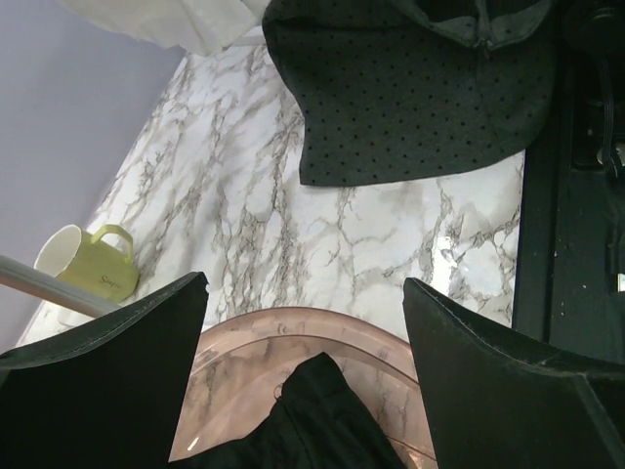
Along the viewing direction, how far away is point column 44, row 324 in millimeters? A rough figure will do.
About 621 millimetres.

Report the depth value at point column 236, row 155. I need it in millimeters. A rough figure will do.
About 619 millimetres from the camera.

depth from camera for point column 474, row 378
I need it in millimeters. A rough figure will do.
Close to 82 millimetres.

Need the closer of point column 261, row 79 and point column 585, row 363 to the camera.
Pretty sure it's point column 585, row 363.

